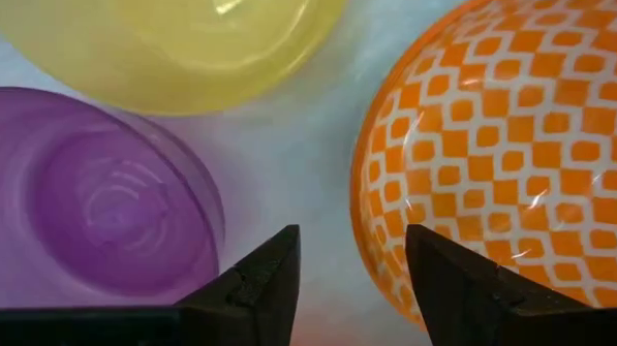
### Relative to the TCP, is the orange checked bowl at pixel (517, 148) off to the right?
yes

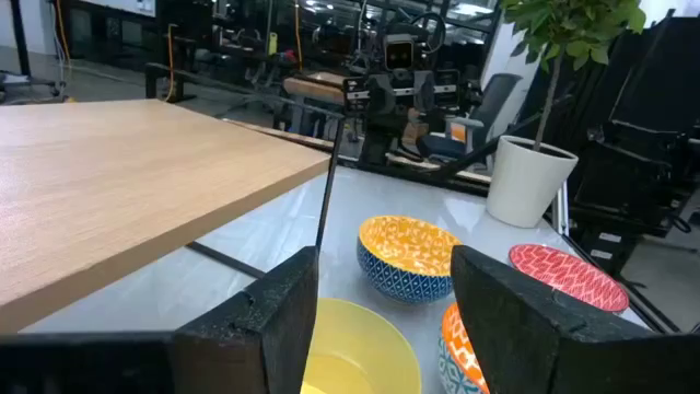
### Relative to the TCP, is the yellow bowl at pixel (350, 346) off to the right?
no

